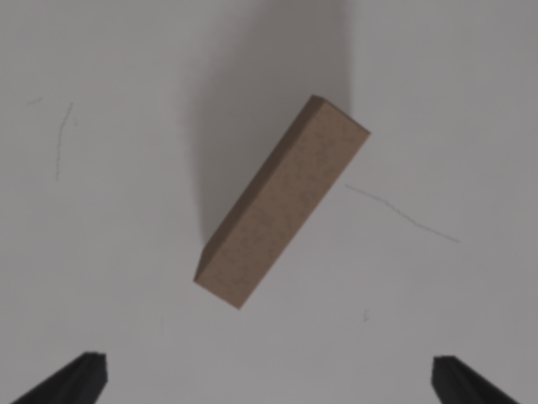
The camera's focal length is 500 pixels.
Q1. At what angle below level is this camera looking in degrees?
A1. 76

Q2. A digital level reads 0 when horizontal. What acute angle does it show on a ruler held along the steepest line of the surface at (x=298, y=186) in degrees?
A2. 0

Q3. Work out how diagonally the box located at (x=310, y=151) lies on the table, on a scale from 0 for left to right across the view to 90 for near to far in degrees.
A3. 55

